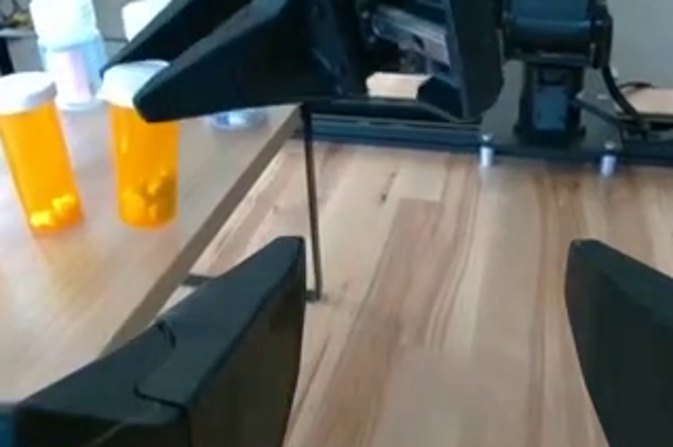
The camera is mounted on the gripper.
Q1. What's the physical length of the yellow-orange medicine bottle located at (17, 95)?
A1. From one end to the other, the yellow-orange medicine bottle located at (17, 95) is roughly 0.066 metres.

Q2. Depth of the yellow-orange medicine bottle located at (17, 95) from the viewer?
A2. The range from the camera to the yellow-orange medicine bottle located at (17, 95) is 0.261 metres.

